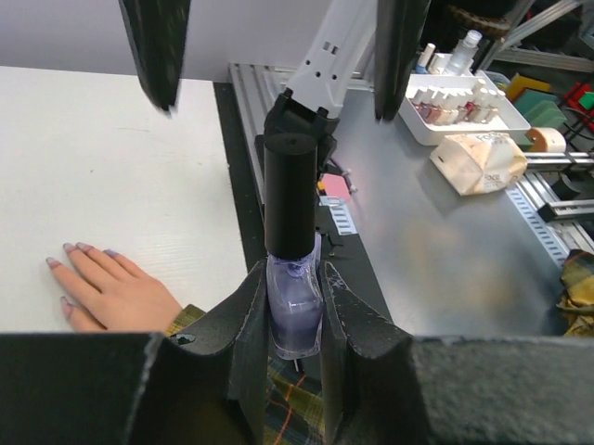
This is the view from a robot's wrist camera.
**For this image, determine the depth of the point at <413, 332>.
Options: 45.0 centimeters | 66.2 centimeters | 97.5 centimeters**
45.0 centimeters

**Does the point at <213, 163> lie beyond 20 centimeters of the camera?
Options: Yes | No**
Yes

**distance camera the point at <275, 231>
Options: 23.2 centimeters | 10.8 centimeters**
10.8 centimeters

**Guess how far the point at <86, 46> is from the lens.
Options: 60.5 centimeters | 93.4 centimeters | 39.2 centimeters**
60.5 centimeters

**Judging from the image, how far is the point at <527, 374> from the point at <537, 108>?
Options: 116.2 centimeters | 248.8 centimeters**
248.8 centimeters

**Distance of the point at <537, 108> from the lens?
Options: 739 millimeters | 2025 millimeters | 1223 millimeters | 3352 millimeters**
2025 millimeters

